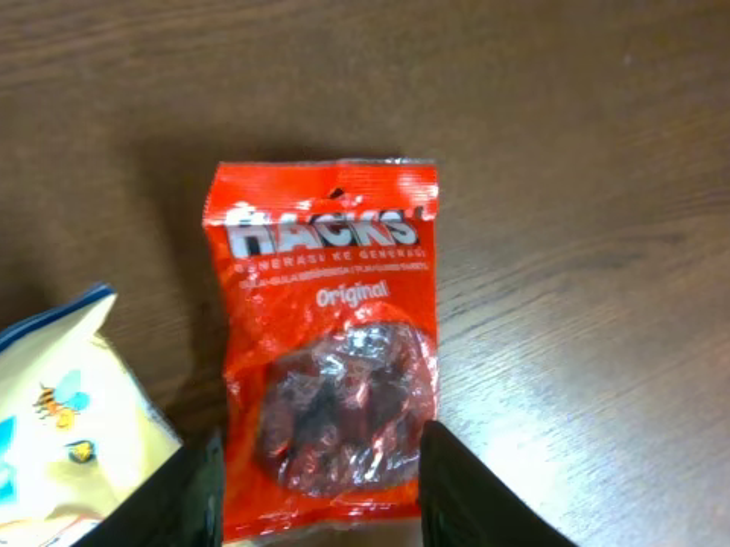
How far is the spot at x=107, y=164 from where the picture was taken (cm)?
19.9 cm
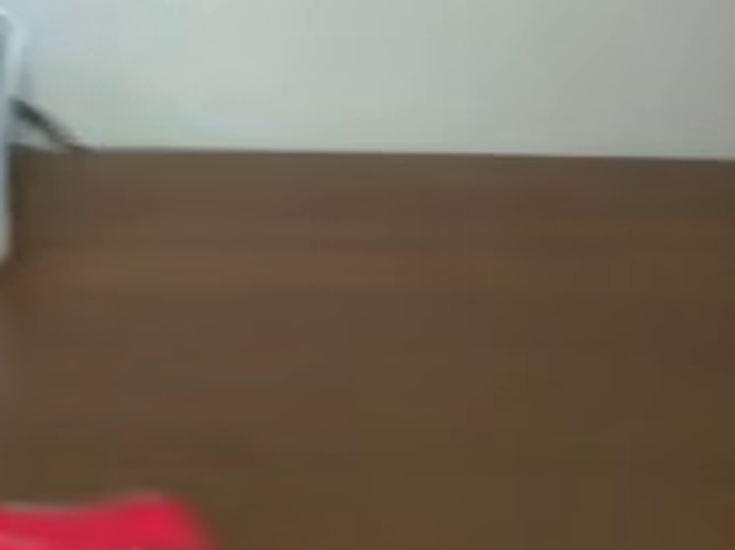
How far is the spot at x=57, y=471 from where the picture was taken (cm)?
37.8 cm
